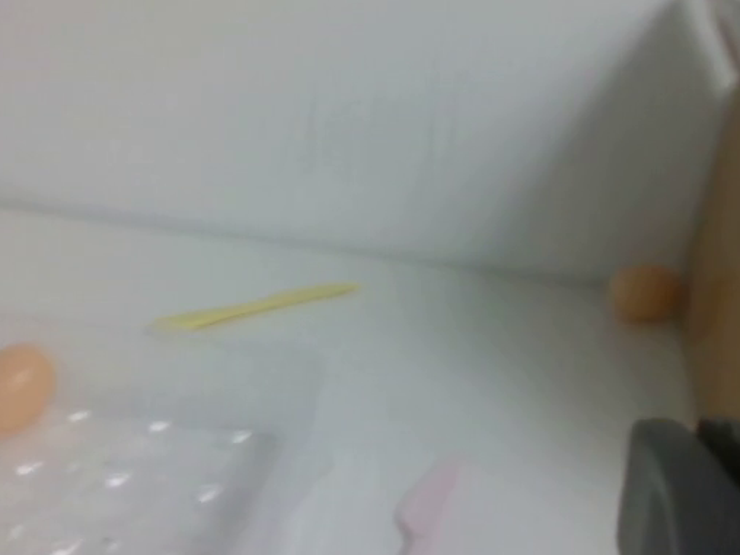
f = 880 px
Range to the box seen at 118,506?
About 44.1 cm from the camera.
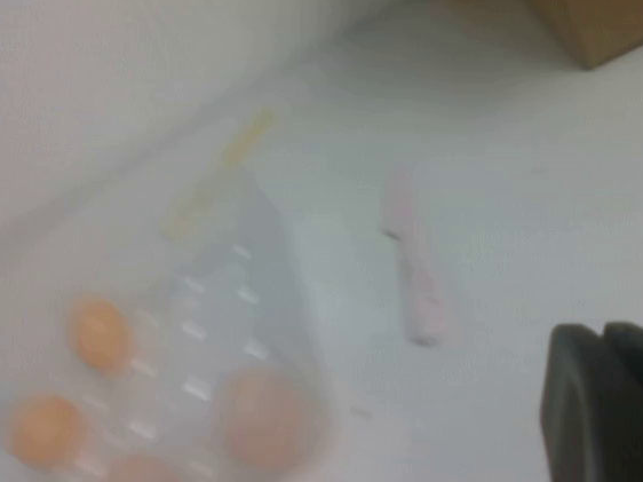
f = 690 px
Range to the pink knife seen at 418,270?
About 39.1 cm from the camera.
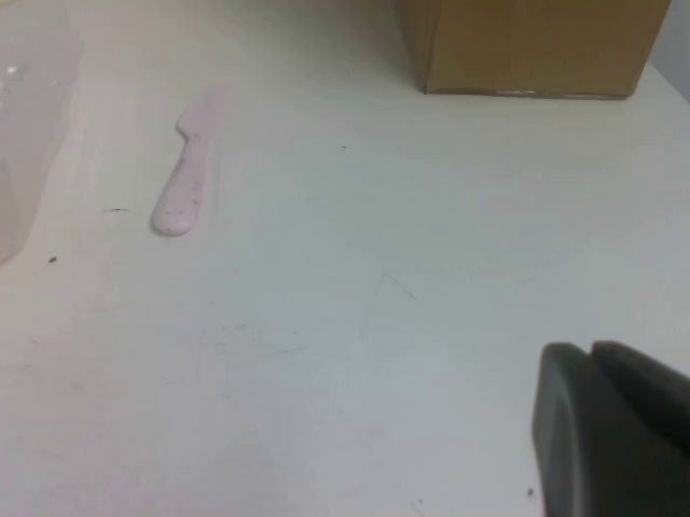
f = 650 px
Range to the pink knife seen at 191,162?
About 38.5 cm from the camera.
